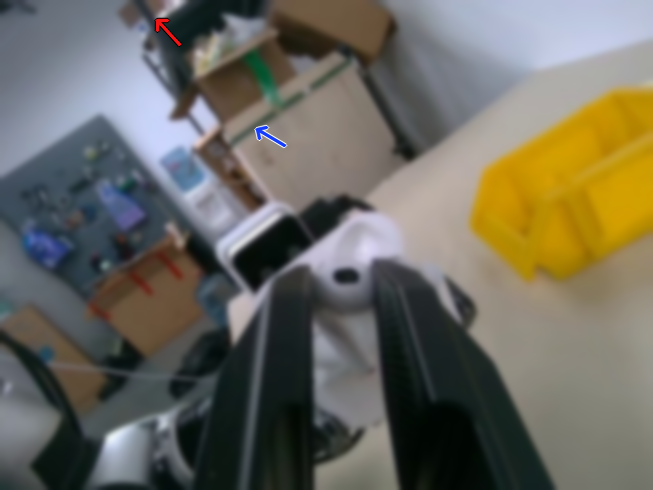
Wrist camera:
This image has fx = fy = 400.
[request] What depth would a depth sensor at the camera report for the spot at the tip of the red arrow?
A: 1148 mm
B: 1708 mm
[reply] A
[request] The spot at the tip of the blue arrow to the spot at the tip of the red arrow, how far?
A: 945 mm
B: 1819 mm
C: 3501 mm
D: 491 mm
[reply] D
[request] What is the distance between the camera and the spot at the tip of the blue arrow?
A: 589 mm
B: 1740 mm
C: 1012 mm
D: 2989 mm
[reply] C
